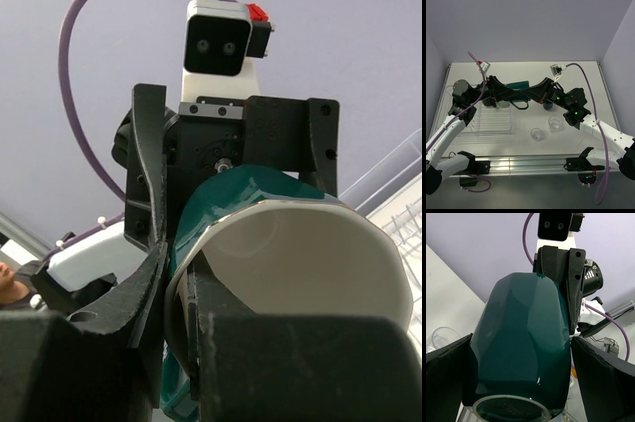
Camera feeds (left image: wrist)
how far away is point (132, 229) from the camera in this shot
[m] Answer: It's 0.224m away.
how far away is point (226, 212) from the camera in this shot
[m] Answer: It's 0.118m away.
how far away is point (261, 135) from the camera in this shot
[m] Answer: It's 0.237m away.
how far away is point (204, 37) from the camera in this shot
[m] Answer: It's 0.227m away.
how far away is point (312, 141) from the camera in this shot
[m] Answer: It's 0.222m away.
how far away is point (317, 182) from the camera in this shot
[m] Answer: It's 0.205m away.
